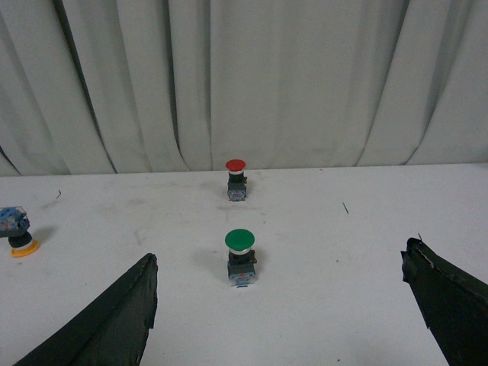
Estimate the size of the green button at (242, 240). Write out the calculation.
Physical span ~ 3.8 cm
Edges: (225, 240), (254, 240)
Span in the image = 254 - 225 = 29 px
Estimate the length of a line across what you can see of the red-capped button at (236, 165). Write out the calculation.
Physical span ~ 3.6 cm
Edges: (226, 165), (245, 165)
Span in the image = 245 - 226 = 19 px
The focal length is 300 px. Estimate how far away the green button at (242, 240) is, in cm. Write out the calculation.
Distance from the camera = focal length * physical span / span in the image = 300 * 3.8 / 29 = 39.3 cm
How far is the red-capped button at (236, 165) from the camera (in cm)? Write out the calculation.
Distance from the camera = focal length * physical span / span in the image = 300 * 3.6 / 19 = 56.8 cm
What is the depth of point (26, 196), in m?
0.648
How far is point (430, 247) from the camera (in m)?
0.476
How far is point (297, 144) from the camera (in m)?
0.667
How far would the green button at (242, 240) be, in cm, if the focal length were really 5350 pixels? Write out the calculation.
Distance from the camera = focal length * physical span / span in the image = 5350 * 3.8 / 29 = 701.0 cm
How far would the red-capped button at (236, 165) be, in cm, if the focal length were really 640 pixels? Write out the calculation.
Distance from the camera = focal length * physical span / span in the image = 640 * 3.6 / 19 = 121.3 cm
